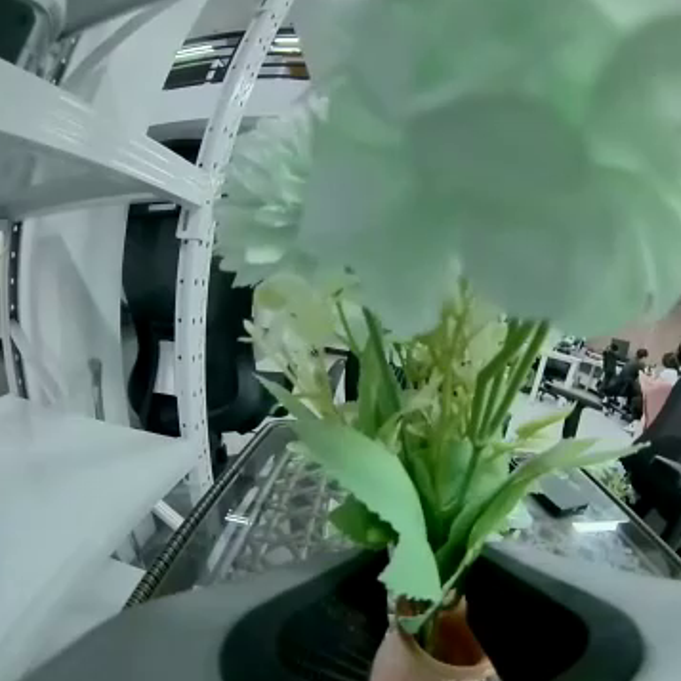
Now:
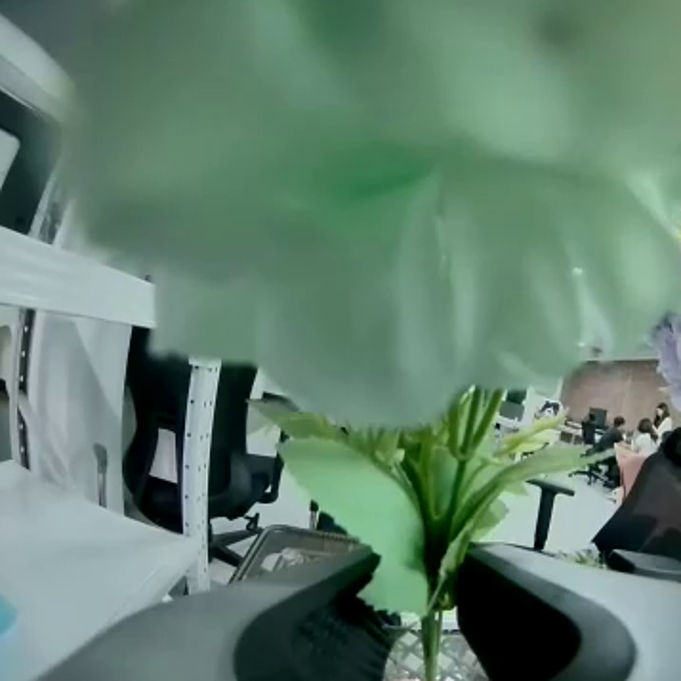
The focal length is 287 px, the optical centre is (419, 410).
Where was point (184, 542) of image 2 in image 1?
[181, 445]
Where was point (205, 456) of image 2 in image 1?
[199, 345]
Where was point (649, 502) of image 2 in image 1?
[678, 425]
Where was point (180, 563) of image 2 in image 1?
[177, 468]
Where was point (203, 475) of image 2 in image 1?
[198, 367]
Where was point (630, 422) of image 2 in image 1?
[654, 355]
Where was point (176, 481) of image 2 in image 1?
[181, 396]
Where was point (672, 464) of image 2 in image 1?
out of view
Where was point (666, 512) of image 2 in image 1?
out of view
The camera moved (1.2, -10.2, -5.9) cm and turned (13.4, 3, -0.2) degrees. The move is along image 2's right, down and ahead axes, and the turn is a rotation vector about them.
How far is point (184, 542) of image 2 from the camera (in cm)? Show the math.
In image 1: (181, 445)
Lens distortion: too large to triangulate
Depth ≈ 43.2 cm
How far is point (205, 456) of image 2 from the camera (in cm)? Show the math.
In image 1: (199, 345)
Lens distortion: too large to triangulate
Depth ≈ 45.9 cm
